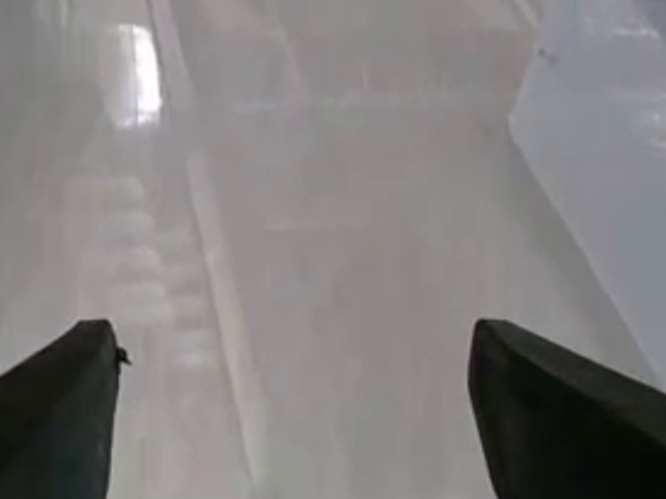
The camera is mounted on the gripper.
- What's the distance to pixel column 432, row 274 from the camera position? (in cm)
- roughly 29.2 cm
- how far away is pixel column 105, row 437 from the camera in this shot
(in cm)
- roughly 9.5 cm
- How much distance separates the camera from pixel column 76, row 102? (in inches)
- roughly 12.0 in
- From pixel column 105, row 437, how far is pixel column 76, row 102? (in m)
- roughly 0.239 m
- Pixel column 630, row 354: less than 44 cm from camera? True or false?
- true
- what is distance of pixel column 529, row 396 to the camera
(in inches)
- roughly 3.7 in
